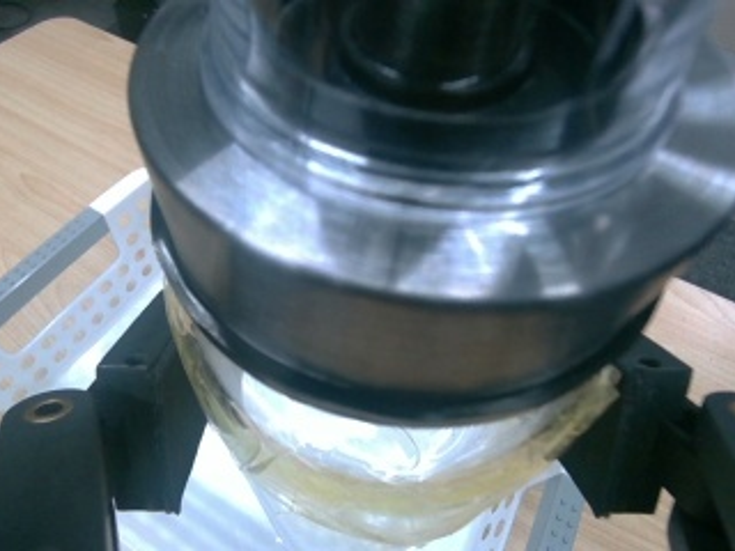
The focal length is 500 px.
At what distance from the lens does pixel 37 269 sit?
0.743ft

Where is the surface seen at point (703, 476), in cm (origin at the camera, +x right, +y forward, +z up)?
(4.1, 6.6, -2.5)

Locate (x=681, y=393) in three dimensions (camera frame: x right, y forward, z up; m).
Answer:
(0.045, 0.076, -0.017)

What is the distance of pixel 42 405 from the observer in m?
0.06

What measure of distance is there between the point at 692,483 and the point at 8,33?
183.1cm

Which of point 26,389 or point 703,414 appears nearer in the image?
point 703,414

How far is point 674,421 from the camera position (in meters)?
0.08

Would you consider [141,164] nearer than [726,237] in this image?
Yes

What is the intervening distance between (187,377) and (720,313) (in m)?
0.38

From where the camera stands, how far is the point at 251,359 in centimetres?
6.1

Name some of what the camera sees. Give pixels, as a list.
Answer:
- glass jar [432, 230]

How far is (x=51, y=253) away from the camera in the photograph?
23.2cm

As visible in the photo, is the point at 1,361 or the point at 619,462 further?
the point at 1,361

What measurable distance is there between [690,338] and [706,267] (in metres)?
1.03

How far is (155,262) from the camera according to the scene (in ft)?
1.00

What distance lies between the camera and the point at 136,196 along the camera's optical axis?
0.868ft

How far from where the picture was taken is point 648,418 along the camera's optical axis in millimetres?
75

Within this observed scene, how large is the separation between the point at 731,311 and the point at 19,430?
1.360ft
